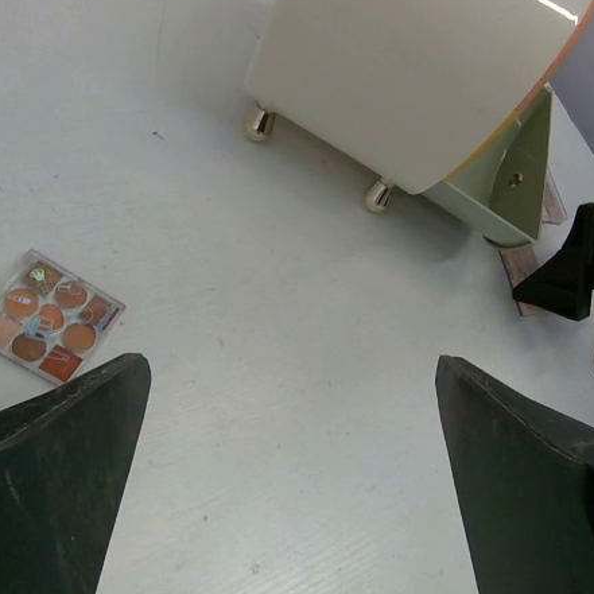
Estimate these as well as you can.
- the eyeshadow palette at (47,319)_width: 7 cm
- the eyeshadow palette at (47,319) distance from viewpoint: 33 cm
